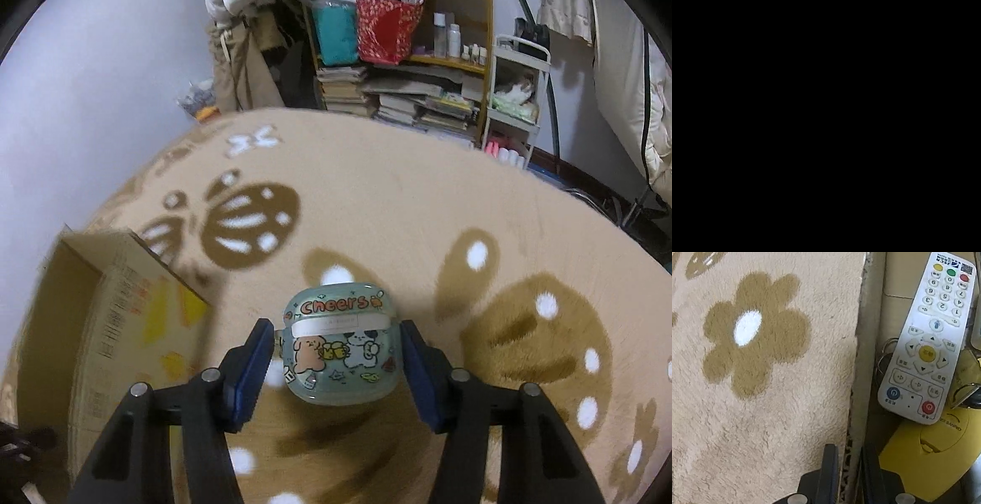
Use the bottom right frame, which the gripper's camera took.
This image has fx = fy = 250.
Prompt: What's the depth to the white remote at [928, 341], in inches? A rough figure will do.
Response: About 6in.

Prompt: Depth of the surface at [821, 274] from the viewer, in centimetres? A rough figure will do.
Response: About 22cm.

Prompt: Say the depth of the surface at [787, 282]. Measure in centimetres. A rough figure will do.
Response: About 23cm.

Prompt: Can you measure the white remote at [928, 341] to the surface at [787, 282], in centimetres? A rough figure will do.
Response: About 14cm.

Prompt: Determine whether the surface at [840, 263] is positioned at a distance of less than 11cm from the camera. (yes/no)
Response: No.

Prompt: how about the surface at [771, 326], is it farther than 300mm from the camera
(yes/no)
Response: No.

